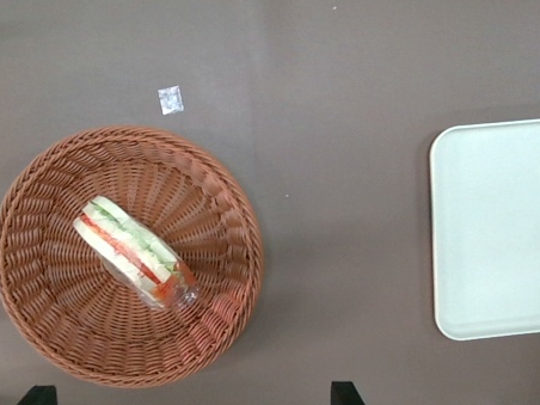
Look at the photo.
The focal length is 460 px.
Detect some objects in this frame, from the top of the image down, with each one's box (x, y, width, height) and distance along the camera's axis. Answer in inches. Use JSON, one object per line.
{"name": "small silver square", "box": [158, 86, 26, 30], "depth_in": 21.2}
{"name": "clear plastic package", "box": [73, 196, 127, 115], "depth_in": 18.1}

